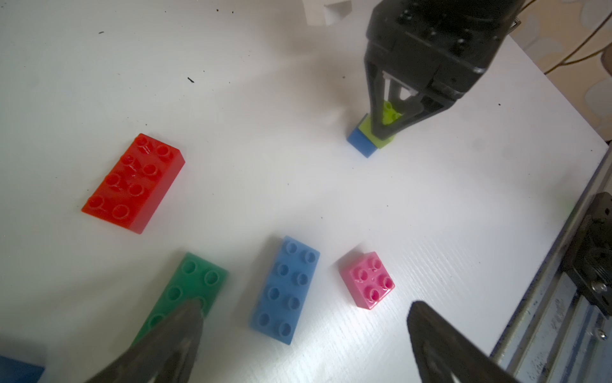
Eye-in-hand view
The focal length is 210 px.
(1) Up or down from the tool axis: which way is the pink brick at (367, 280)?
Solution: Down
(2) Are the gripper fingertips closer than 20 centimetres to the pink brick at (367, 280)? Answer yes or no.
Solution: Yes
